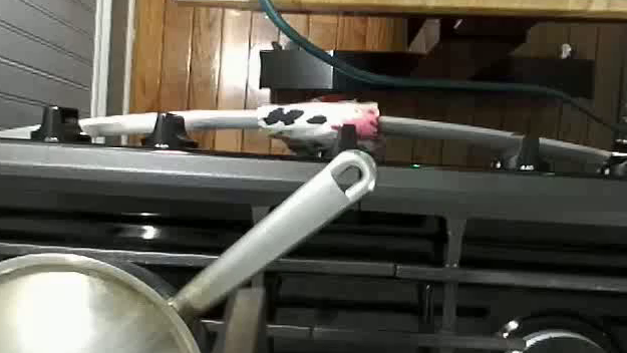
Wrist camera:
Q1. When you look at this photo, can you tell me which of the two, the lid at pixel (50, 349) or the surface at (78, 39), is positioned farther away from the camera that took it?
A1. The surface at (78, 39)

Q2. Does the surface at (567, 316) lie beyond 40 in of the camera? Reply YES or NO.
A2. NO

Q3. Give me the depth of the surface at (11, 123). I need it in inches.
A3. Approx. 40.2 in

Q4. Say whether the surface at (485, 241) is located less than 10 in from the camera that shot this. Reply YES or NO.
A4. NO

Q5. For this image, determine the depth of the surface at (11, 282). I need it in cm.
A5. Approx. 45.9 cm

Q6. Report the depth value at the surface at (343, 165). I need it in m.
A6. Approx. 0.433 m

